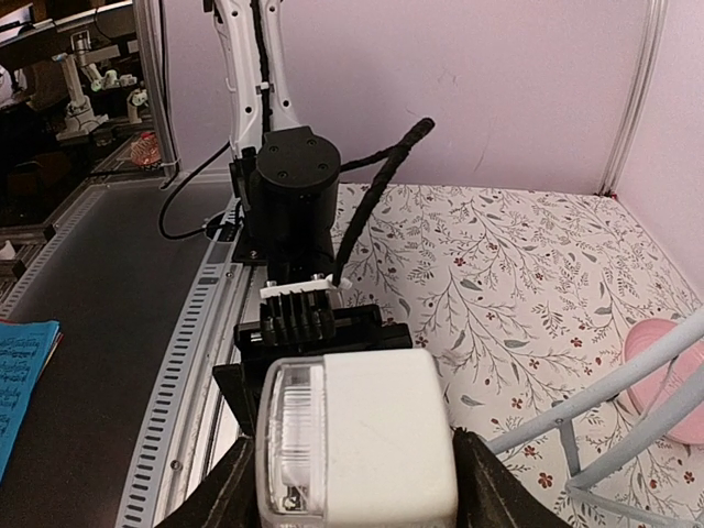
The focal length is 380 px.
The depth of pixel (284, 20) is 57.7 cm.
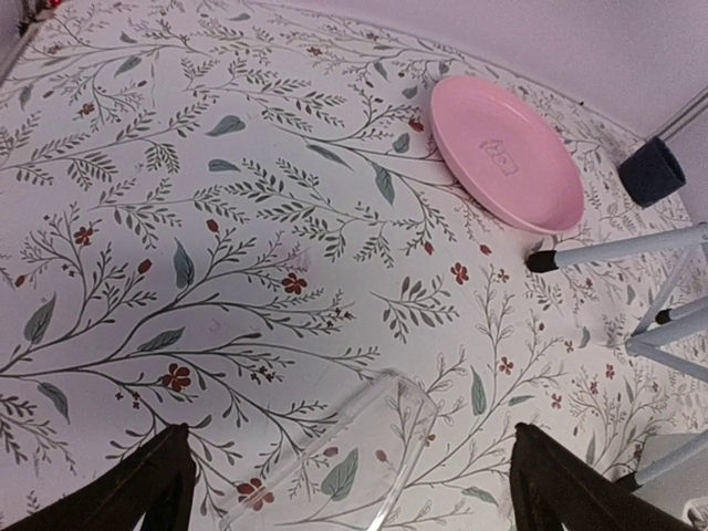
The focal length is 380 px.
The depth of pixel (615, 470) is 25.4 cm.
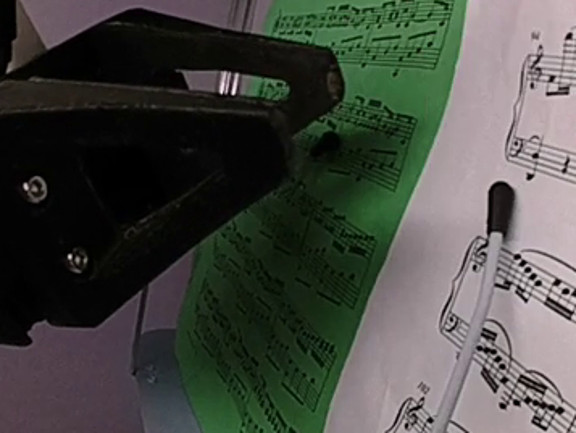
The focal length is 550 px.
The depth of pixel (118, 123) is 11.1 cm.
